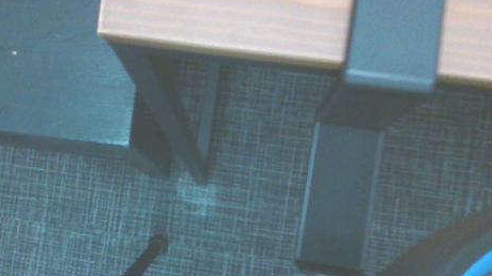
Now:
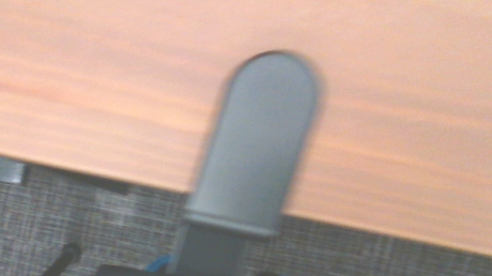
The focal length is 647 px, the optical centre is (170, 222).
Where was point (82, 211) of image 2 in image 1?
[165, 203]
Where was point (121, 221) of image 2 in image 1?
[203, 212]
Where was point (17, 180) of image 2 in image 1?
[127, 143]
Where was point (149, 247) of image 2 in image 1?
[236, 233]
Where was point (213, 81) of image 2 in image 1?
out of view
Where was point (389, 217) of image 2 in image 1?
out of view
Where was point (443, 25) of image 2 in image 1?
out of view
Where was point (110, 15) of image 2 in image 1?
out of view
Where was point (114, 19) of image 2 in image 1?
out of view
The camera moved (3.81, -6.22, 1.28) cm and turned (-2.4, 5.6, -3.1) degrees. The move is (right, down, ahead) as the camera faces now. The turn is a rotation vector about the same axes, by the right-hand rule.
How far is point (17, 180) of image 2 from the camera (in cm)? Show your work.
Match in image 1: (127, 143)
Lens distortion: small
With the camera's turn undone = (127, 143) rotated by (2.4, -5.6, 3.1) degrees = (68, 110)
Parallax in y = 110 - 180 = -70 px
Pixels from centre = 110 - 222 = -112 px
Depth = (focal length * move down - pixels from centre * move ahead) / parallax = (647 * (-6.22) - (-112) * 1.28) / (-70) = (-4024.34 - (-143.36)) / (-70) = -3880.98 / (-70) = 55.4 cm
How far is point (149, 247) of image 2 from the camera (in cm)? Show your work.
Match in image 1: (236, 233)
Lens distortion: small
With the camera's turn undone = (236, 233) rotated by (2.4, -5.6, 3.1) degrees = (173, 208)
Parallax in y = 208 - 247 = -39 px
Pixels from centre = 208 - 222 = -14 px
Depth = (focal length * move down - pixels from centre * move ahead) / parallax = (647 * (-6.22) - (-14) * 1.28) / (-39) = (-4024.34 - (-17.92)) / (-39) = -4006.42 / (-39) = 102.7 cm
